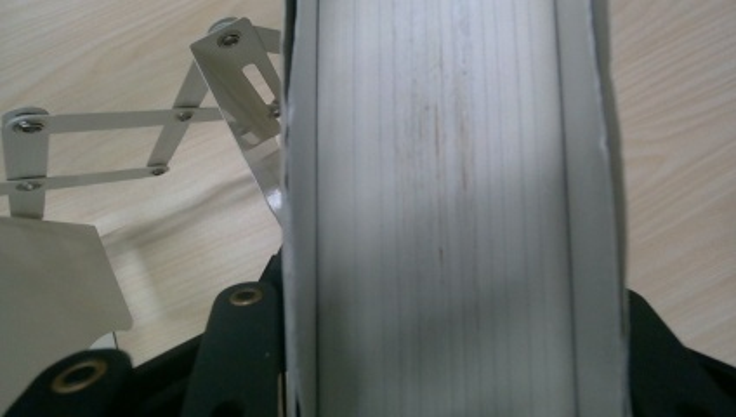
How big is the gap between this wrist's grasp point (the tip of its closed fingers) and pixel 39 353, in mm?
186

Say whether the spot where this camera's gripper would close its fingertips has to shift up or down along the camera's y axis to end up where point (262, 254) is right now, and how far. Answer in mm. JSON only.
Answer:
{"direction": "down", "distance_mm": 26}

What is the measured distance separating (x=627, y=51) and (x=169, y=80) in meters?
0.370

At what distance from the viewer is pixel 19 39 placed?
0.291 metres

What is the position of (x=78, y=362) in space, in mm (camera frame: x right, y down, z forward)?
(-46, 24, 59)

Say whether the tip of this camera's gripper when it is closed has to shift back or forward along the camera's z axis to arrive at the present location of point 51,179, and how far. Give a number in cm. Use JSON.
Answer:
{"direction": "forward", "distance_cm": 6.8}

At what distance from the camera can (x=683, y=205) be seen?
29.6 centimetres

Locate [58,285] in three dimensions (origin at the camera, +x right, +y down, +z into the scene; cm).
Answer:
(-17.0, 4.2, 20.4)

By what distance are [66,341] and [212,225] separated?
0.368 ft

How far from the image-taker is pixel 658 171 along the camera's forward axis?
29.8 centimetres

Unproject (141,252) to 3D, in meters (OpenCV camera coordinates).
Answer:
(-0.168, 0.032, 0.277)

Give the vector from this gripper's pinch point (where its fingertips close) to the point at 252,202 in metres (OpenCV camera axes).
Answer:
(-0.097, -0.012, 0.171)

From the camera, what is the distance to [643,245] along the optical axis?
29.1 centimetres

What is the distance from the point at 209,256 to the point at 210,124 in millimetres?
101

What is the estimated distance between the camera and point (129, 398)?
5.9 cm

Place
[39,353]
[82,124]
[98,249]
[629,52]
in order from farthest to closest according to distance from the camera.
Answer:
[629,52] > [98,249] > [39,353] > [82,124]

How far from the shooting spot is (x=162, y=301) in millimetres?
274

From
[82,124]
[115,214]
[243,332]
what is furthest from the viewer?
[115,214]

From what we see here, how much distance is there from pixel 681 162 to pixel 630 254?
87mm

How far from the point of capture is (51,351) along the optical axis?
0.597ft

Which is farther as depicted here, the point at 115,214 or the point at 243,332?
the point at 115,214

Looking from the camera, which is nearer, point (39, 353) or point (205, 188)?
point (39, 353)

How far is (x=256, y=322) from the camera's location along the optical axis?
6.8cm

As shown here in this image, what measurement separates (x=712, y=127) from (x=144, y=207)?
0.452 meters

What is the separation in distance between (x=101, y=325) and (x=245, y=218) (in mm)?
110

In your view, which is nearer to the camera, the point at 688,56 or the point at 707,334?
the point at 707,334

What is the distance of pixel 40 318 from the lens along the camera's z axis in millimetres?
185
